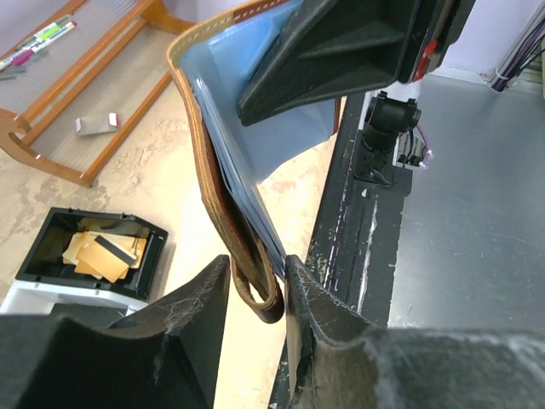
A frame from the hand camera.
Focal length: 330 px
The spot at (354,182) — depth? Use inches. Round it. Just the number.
25

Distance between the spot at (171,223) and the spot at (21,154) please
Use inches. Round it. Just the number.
12

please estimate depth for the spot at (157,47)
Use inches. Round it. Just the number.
33

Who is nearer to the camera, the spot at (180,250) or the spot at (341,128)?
spot at (180,250)

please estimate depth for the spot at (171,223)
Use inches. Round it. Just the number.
24

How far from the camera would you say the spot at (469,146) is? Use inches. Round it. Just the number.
27

